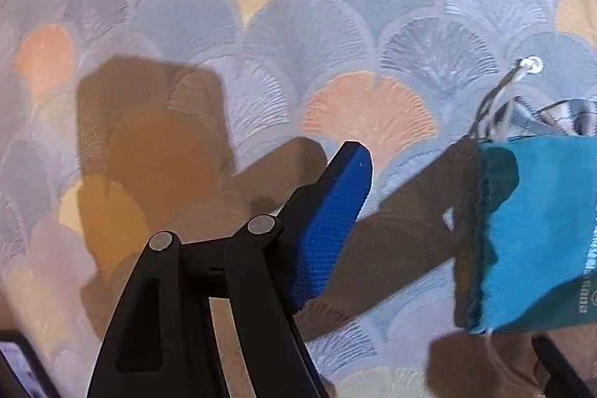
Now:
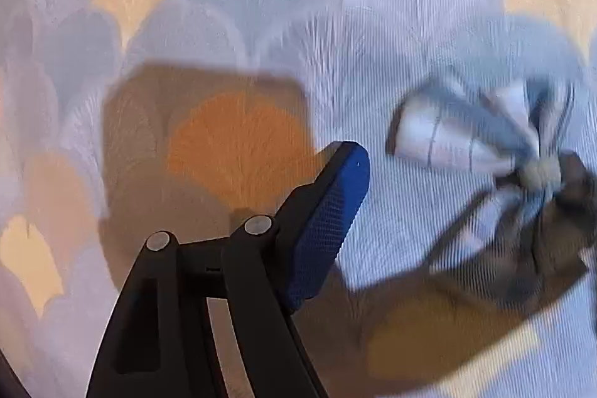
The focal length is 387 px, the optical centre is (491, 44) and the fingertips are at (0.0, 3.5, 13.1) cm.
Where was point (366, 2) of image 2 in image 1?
[463, 11]
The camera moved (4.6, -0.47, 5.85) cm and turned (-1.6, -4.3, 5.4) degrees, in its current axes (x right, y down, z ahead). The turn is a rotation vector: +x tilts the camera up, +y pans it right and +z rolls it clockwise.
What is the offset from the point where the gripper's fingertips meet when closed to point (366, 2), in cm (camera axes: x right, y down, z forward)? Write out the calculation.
Same point in image 1: (463, 11)
Lens distortion: small
With the camera's turn undone = (463, 11) rotated by (1.6, 4.3, -5.4) degrees = (489, 2)
Shift in x = 489 - 366 = 123 px
Pixels from centre = 489 - 491 = -2 px
Depth = (focal length * move right - pixels from centre * move ahead) / shift = (387 * 4.6 - (-2) * 5.85) / 123 = (1780.2 - (-11.7)) / 123 = 1791.9 / 123 = 14.6 cm
Right of the camera: about -4.9 cm
Down from the camera: about -1.6 cm
Offset = (right, down, depth) - fingertips = (-4.9, -1.6, 14.6) - (0.0, 3.5, 13.1) = (-4.9, -5.1, 1.5) cm
If I closed now, would that point be between the fingertips? no
